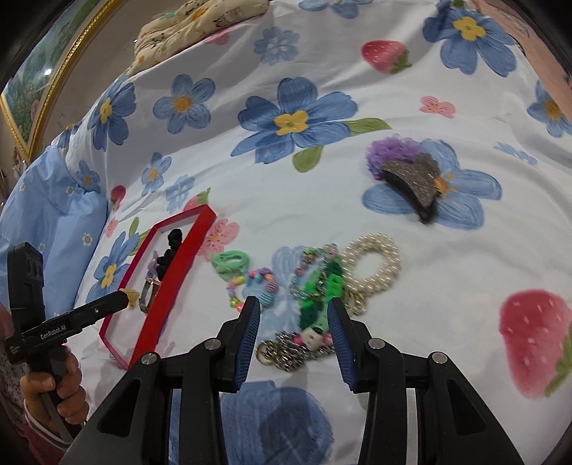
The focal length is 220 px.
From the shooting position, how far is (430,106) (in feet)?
1.01

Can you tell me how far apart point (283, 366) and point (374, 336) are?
0.08 m

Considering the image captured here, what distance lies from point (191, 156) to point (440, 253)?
0.58 metres

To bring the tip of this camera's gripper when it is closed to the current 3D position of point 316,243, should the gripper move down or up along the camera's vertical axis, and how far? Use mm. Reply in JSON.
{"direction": "up", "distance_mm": 39}

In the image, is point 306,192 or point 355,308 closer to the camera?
point 355,308

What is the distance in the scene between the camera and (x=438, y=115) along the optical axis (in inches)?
11.31

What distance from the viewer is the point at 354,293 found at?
0.589 feet

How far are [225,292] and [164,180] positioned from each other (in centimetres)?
45.3

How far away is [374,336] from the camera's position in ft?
0.51

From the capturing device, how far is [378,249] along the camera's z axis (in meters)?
0.20

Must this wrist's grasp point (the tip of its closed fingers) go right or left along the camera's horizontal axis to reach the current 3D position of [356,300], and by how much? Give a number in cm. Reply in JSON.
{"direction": "right", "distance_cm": 5.4}

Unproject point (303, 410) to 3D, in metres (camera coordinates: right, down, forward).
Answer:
(0.009, 0.113, 0.121)

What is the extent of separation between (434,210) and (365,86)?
14.46 inches

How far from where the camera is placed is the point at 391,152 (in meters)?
0.24

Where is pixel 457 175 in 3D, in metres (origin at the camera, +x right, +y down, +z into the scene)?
(0.208, -0.087, 0.207)

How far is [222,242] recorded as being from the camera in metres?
0.31

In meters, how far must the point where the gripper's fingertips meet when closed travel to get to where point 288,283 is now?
0.09

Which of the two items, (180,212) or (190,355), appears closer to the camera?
(190,355)

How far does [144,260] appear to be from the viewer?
408 mm

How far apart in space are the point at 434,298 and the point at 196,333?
0.24 metres

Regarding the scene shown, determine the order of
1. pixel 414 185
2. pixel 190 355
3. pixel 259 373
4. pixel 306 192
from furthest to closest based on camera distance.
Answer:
pixel 306 192 > pixel 414 185 > pixel 259 373 > pixel 190 355

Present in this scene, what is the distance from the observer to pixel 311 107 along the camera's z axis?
16.31 inches

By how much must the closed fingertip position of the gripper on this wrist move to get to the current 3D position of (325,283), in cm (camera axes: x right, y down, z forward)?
(2.9, -0.4, 6.0)

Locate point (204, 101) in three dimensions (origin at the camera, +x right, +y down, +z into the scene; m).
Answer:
(-0.216, -0.362, 0.435)

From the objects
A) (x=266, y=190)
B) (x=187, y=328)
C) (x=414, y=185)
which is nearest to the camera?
(x=414, y=185)

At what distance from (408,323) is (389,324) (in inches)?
0.62

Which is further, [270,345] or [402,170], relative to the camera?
[402,170]
